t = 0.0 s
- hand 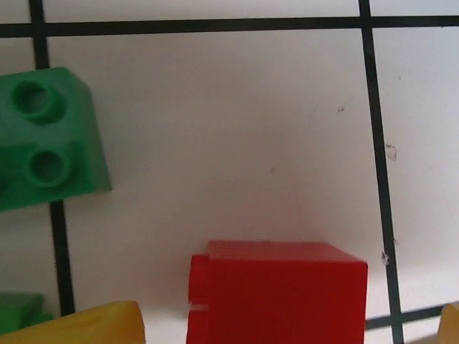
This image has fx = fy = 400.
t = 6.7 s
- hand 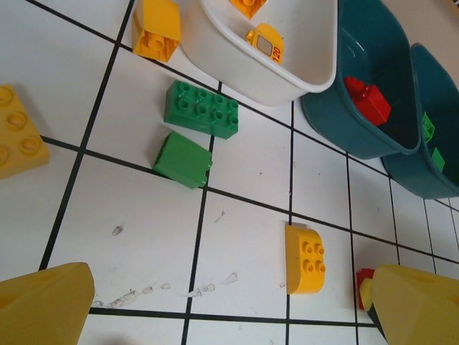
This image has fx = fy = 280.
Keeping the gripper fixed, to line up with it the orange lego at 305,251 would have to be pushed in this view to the left.
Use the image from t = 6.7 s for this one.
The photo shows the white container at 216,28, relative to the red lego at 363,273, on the left.
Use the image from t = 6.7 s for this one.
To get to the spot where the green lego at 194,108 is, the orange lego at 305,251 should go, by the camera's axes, 9.9 centimetres left, 12.5 centimetres up and 2.5 centimetres back.
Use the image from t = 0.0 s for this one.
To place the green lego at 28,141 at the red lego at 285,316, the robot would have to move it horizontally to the right in the image.
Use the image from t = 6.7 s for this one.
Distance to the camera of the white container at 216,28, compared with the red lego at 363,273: closer.
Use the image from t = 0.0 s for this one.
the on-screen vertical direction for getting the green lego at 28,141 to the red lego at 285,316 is down
